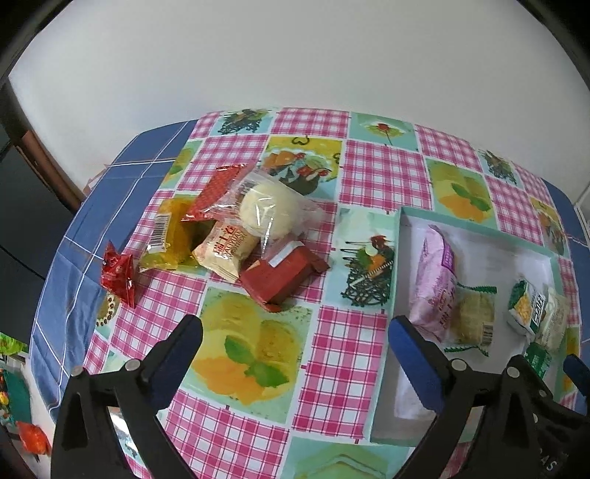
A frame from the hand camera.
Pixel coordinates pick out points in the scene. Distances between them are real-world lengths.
Straight-line distance, point [396, 89] to point [368, 187]?
206 mm
Point [368, 187] — depth?
267 mm
I want to know how far point [355, 316] is from the camera.
202 mm
Is point [404, 164] further back in the scene than point [204, 289]?
Yes
Is point [295, 102] less than 250 mm from the camera?
No
